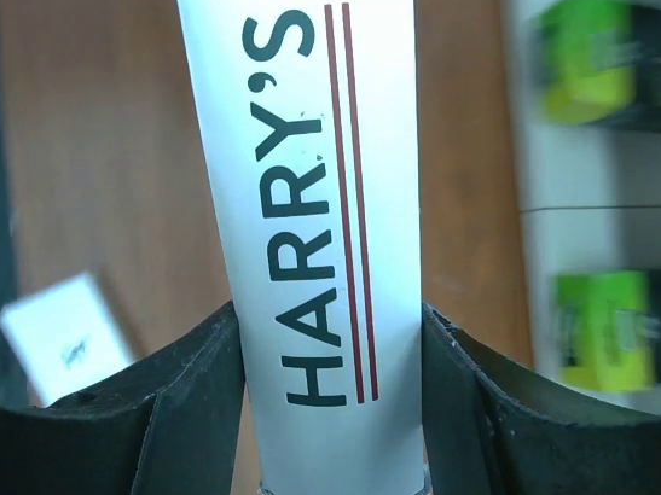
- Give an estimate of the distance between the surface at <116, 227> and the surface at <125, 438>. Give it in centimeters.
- I get 32.6 centimeters.
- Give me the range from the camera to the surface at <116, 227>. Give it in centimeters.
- The depth is 35.6 centimeters.
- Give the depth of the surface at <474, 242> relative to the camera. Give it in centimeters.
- Maybe 43.8 centimeters.
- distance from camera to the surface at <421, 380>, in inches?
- Roughly 5.2 inches from the viewpoint.
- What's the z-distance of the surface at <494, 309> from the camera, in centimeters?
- The camera is 43.9 centimeters from the surface at <494, 309>.
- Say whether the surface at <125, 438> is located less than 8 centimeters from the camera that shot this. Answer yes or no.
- yes
